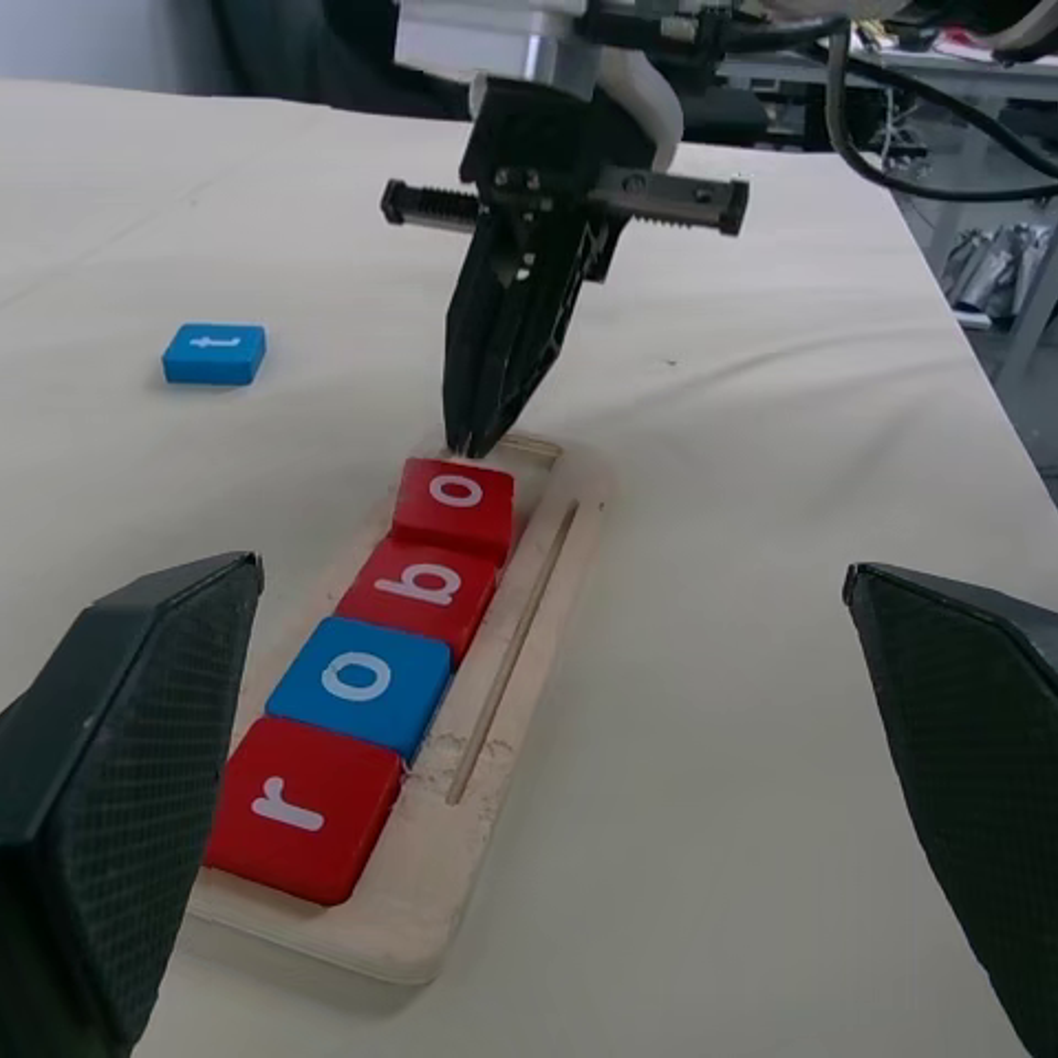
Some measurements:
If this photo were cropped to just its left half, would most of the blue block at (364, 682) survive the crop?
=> yes
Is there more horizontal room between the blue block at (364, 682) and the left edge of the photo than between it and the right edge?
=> no
